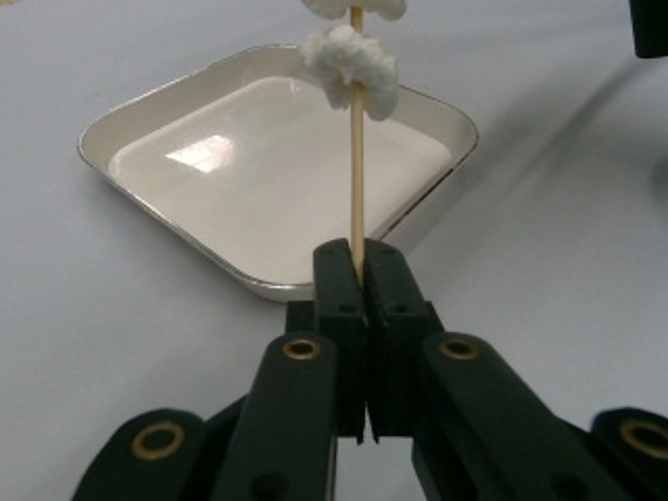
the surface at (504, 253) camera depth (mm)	196
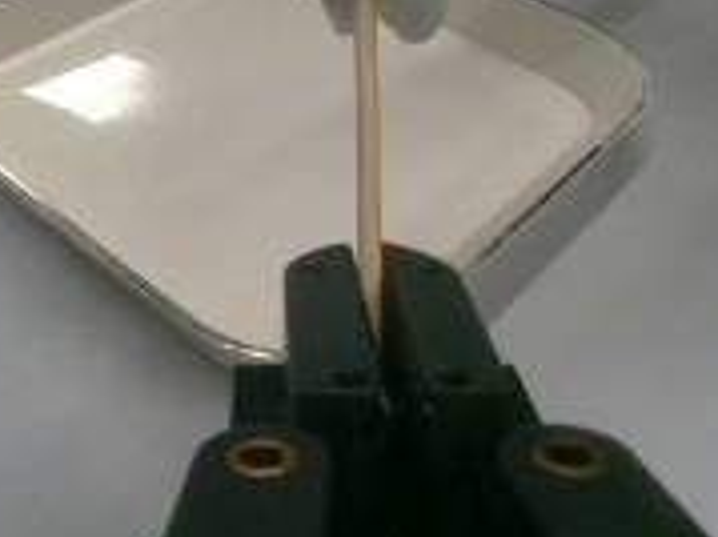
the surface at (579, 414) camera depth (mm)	179
